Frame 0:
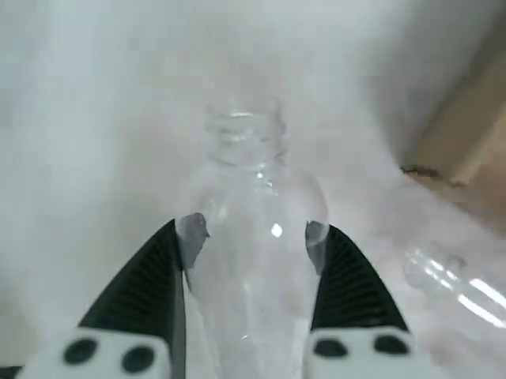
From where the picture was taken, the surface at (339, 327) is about eight centimetres away.
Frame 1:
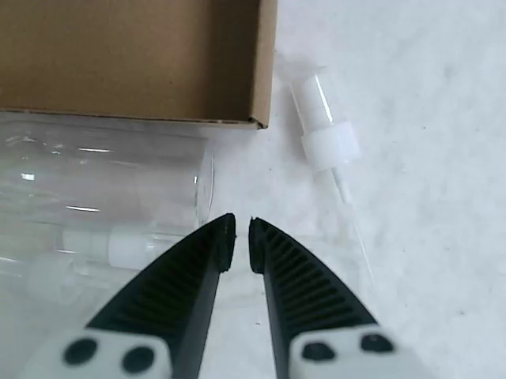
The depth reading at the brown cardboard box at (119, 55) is seventeen centimetres.
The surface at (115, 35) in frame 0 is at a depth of sixteen centimetres.
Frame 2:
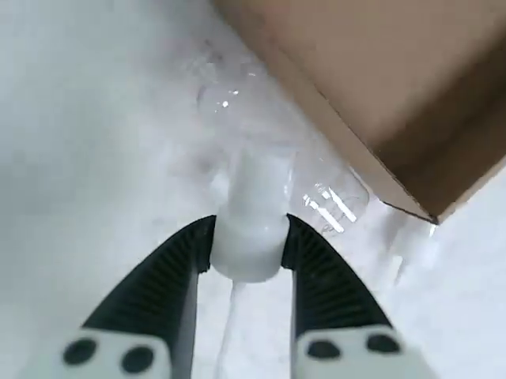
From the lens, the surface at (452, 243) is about twenty-three centimetres away.
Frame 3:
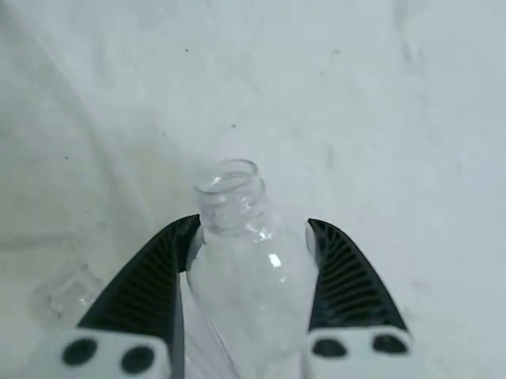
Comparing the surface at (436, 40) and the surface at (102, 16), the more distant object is the surface at (436, 40).
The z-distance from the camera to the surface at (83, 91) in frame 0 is seventeen centimetres.
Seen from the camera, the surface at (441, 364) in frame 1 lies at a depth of nineteen centimetres.
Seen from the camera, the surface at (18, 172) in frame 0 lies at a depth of seventeen centimetres.
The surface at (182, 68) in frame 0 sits sixteen centimetres from the camera.
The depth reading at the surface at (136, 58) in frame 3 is sixteen centimetres.
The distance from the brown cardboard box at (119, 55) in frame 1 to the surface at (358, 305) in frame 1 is sixteen centimetres.
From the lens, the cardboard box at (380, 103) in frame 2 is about twenty-one centimetres away.
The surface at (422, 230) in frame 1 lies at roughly eighteen centimetres from the camera.
